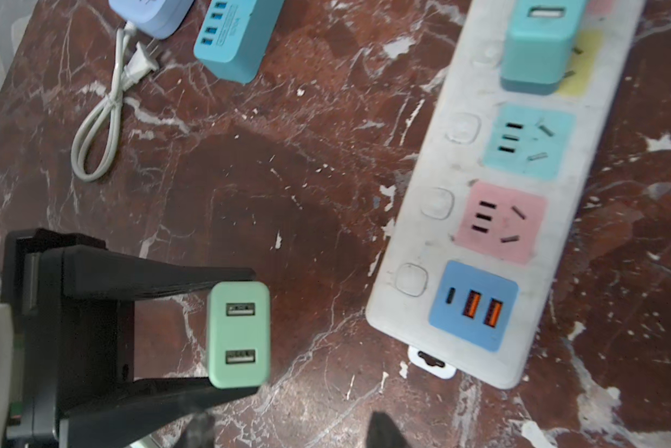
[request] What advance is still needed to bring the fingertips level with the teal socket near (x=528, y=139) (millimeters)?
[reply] 125 mm in the pointing direction.
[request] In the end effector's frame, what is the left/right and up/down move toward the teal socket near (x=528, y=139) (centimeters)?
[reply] It's 12.9 cm to the right and 3.6 cm up.
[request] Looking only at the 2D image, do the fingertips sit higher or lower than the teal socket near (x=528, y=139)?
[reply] In the 2D image, the fingertips appear lower than the teal socket near (x=528, y=139).
